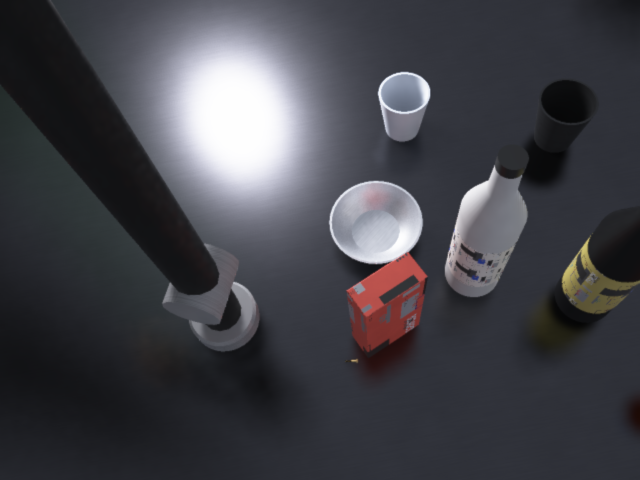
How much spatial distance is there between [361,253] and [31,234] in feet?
1.707

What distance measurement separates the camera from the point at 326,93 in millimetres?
1040

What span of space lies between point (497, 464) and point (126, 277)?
58.0cm

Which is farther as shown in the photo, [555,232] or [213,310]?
[555,232]

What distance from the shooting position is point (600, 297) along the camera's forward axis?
2.472ft

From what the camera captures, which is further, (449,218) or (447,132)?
(447,132)

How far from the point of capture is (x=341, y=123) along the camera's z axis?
3.318 ft

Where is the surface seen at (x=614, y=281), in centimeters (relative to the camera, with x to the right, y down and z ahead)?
(33.7, 4.7, 70.6)

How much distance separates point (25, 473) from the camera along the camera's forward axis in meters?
0.816

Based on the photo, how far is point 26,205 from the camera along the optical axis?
0.996 metres

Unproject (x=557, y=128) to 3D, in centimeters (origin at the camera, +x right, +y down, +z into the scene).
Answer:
(34.1, -16.0, 88.6)

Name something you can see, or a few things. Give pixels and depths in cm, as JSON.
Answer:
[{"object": "cup", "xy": [566, 109], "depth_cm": 94.5}, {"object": "bowl", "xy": [375, 222], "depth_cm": 92.5}]

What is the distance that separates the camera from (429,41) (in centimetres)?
106.9

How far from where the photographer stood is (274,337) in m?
0.866

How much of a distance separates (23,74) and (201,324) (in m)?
0.523

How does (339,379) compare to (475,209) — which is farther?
(339,379)

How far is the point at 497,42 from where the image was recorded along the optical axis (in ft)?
3.462

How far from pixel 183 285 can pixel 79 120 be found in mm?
297
